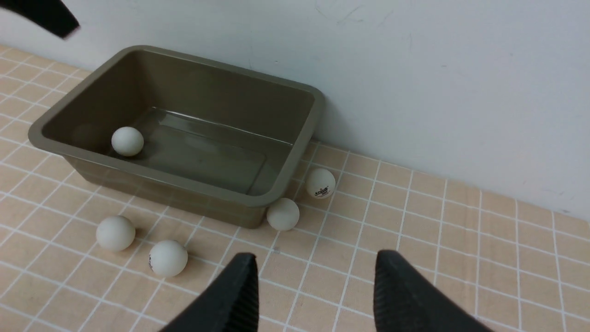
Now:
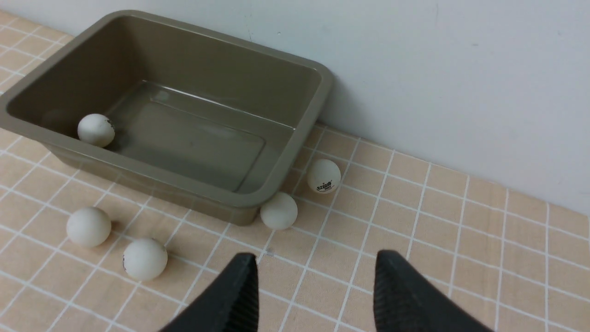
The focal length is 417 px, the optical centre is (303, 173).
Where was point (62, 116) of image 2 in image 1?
[85, 139]
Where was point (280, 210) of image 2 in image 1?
[285, 213]
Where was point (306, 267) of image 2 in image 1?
[309, 262]
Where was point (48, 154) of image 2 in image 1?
[71, 173]
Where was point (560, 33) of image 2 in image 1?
[511, 53]
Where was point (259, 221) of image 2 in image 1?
[265, 224]
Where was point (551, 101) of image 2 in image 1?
[509, 110]
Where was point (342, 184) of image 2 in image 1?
[337, 190]
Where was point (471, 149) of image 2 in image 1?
[446, 156]
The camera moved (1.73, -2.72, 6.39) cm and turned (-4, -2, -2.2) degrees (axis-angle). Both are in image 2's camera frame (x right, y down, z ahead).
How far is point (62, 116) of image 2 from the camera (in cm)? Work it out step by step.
Match in image 1: (85, 139)
Lens distortion: small
Corrected for the turn = (85, 139) rotated by (4, 2, 2.2) degrees = (103, 102)
Shift in x = 103 - 62 = 41 px
Pixels from centre = 103 - 303 = -200 px
Depth = (focal length * move right - pixels from centre * move ahead) / shift = (417 * 1.73 - (-200) * 6.39) / 41 = (721.41 - (-1278)) / 41 = 1999.41 / 41 = 48.8 cm
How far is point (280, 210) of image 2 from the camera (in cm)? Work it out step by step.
Match in image 1: (285, 213)
Lens distortion: small
Corrected for the turn = (285, 213) rotated by (4, 2, 2.2) degrees = (299, 183)
Shift in y = 183 - 210 = -27 px
Pixels from centre = 183 - 173 = 10 px
Depth = (focal length * move down - pixels from centre * move ahead) / shift = (417 * (-2.72) - 10 * 6.39) / (-27) = (-1134.24 - 63.9) / (-27) = -1198.14 / (-27) = 44.4 cm
